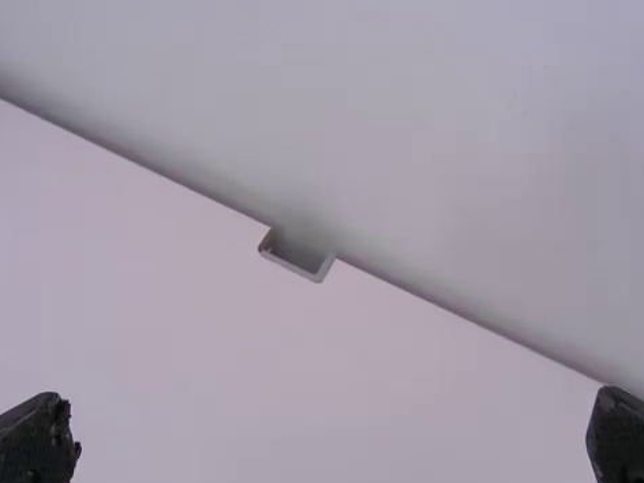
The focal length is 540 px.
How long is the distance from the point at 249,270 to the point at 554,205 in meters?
0.248

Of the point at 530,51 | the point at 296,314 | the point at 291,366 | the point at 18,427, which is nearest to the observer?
the point at 18,427

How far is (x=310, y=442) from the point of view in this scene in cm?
38.4

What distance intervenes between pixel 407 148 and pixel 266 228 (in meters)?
0.166

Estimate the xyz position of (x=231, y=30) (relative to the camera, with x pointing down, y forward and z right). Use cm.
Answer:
(-15.0, 37.7, -6.5)

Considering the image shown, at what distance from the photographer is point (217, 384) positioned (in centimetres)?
40.1

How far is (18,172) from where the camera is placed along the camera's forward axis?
19.42 inches

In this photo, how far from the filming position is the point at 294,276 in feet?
1.521

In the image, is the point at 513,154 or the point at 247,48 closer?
the point at 513,154

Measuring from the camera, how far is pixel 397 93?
35.0cm

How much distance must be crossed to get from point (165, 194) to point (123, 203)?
38mm

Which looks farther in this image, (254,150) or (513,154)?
(254,150)

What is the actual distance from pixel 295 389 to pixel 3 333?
0.733 ft

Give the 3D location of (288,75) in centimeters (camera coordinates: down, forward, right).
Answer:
(-11.9, 38.2, -2.4)

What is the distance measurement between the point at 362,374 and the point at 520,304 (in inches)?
5.65

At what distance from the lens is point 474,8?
288mm

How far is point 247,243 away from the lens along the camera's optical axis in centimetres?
47.9

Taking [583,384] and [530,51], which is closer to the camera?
[530,51]

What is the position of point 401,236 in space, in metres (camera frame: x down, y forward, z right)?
(-0.004, 0.449, 0.067)

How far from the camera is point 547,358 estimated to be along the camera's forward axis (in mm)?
472

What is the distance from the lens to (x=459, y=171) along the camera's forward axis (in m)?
0.373

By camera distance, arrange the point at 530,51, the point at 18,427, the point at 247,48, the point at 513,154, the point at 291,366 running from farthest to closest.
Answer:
the point at 291,366 → the point at 247,48 → the point at 513,154 → the point at 530,51 → the point at 18,427

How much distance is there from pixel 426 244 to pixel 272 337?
5.75 inches
